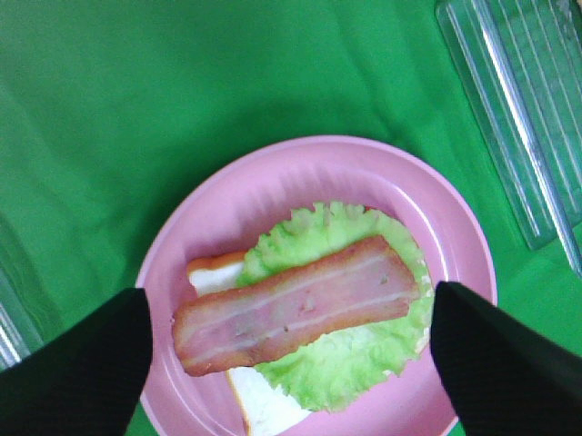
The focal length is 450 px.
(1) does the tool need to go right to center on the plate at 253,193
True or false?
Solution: False
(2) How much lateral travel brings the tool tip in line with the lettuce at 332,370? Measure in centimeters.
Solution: 2.6 to the right
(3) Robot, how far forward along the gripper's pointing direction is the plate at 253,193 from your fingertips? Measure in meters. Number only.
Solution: 0.137
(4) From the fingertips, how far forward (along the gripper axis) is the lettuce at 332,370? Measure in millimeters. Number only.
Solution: 104
